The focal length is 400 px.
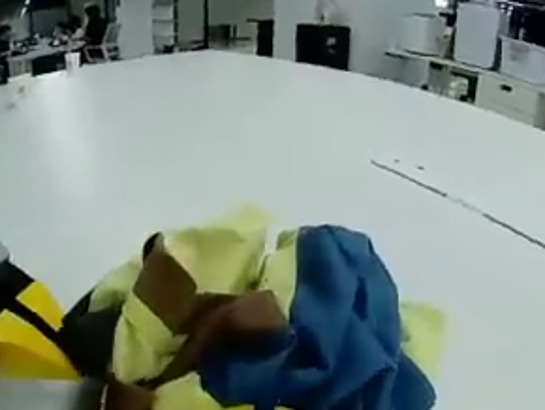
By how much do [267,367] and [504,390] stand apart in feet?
0.557

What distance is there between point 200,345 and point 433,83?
336.6 centimetres

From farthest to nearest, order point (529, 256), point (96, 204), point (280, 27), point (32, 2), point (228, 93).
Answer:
1. point (32, 2)
2. point (280, 27)
3. point (228, 93)
4. point (96, 204)
5. point (529, 256)

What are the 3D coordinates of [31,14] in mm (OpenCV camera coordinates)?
(-3907, -3207, 5083)

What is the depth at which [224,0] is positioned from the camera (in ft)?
18.651

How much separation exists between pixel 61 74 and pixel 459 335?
1.669 metres

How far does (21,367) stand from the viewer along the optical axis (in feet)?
0.462

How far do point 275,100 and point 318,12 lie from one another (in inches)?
89.93

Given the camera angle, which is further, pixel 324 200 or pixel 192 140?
pixel 192 140

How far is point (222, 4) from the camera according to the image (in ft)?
18.720

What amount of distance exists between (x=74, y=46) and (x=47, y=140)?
4686 millimetres

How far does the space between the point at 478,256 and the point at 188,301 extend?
289 millimetres

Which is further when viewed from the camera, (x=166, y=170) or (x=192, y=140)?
(x=192, y=140)

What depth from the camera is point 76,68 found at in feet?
4.786

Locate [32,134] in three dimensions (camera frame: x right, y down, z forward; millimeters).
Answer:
(-451, -139, 645)

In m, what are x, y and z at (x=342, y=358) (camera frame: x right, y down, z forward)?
(0.026, 0.056, 0.137)

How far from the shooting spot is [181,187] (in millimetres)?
436

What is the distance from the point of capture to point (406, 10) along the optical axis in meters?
2.818

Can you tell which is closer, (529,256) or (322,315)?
(322,315)

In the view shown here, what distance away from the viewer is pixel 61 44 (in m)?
4.412

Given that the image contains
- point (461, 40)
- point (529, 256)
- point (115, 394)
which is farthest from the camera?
point (461, 40)

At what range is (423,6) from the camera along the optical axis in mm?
2899

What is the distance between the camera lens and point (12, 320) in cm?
14.8
